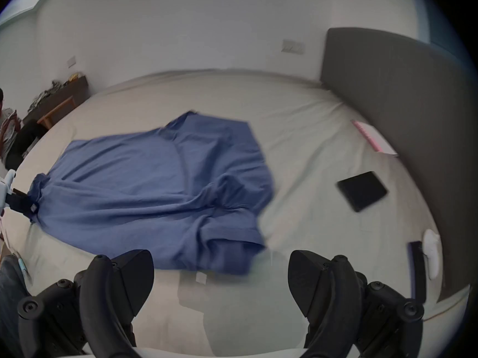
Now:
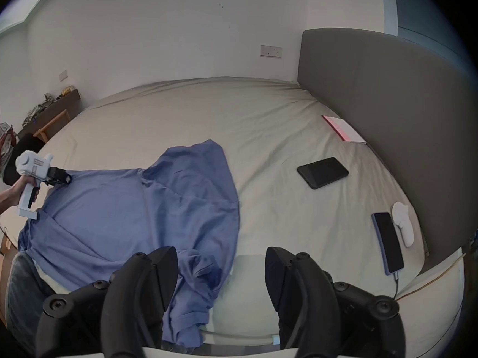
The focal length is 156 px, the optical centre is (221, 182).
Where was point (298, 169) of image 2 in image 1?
[338, 184]
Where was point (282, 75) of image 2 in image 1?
[305, 72]
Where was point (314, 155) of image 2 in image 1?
[352, 167]
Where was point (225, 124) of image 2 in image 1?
[248, 120]
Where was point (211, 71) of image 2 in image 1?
[228, 63]
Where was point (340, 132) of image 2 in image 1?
[372, 142]
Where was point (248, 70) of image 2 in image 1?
[268, 65]
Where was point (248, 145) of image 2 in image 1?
[278, 148]
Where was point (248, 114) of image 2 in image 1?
[274, 110]
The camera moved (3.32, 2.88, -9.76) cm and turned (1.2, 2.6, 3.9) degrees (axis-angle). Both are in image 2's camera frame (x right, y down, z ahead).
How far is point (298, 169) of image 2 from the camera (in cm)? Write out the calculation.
Same point in image 1: (338, 184)
Lens distortion: too large to triangulate
Estimated depth ≈ 37.3 cm
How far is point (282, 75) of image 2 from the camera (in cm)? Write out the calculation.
Same point in image 1: (305, 72)
Lens distortion: too large to triangulate
Estimated depth ≈ 106.5 cm
